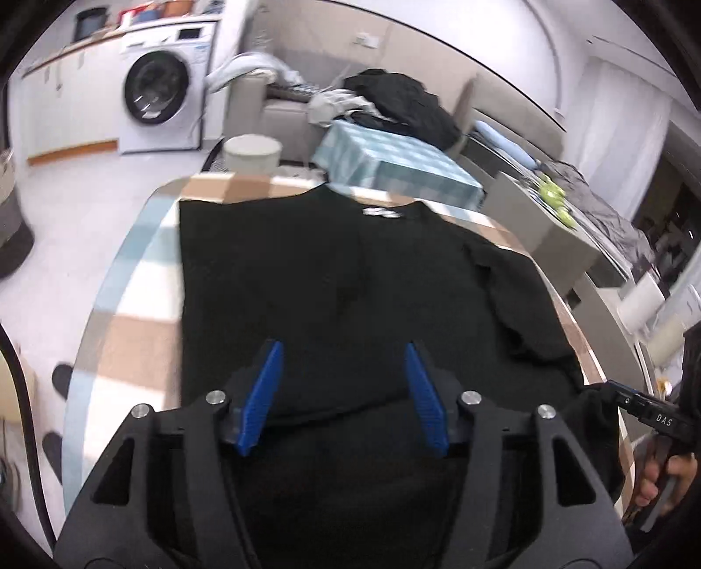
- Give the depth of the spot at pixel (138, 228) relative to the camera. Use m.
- It's 0.290 m away.
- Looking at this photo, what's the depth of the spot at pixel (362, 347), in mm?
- I'd estimate 265 mm.
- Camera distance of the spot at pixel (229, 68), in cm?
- Roughly 110.7 cm from the viewpoint.
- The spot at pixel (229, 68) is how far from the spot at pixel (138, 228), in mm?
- About 1437 mm apart.
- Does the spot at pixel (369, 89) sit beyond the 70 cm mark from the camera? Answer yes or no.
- yes
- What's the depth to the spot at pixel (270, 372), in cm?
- 9.8 cm from the camera.
